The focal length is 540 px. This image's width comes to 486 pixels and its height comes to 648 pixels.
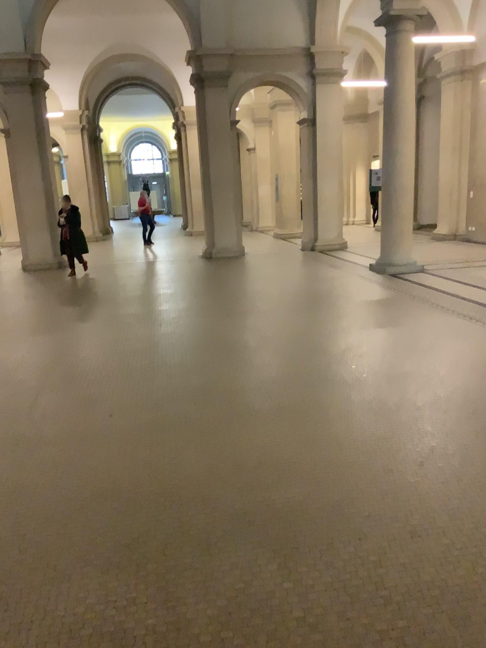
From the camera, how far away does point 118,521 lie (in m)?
2.61

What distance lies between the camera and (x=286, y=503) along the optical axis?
270 cm

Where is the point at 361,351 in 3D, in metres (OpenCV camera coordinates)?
(1.11, 0.32, 4.98)

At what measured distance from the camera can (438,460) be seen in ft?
9.94

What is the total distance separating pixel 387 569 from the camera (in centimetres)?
220

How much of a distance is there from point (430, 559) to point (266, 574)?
0.69m

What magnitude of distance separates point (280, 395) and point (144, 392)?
110 cm

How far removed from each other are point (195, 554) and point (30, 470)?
1.31m

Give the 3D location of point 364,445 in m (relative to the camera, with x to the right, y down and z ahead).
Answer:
(0.74, 0.78, 3.25)

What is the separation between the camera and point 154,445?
3396 mm

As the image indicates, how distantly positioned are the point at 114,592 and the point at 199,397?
208 centimetres

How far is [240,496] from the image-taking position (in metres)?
2.79

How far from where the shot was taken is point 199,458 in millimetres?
3213

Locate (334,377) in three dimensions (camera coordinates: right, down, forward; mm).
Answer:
(760, 497, 4422)

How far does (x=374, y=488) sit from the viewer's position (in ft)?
9.13

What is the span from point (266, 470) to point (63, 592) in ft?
4.06

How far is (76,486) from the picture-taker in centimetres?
295

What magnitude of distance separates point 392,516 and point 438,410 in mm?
1355
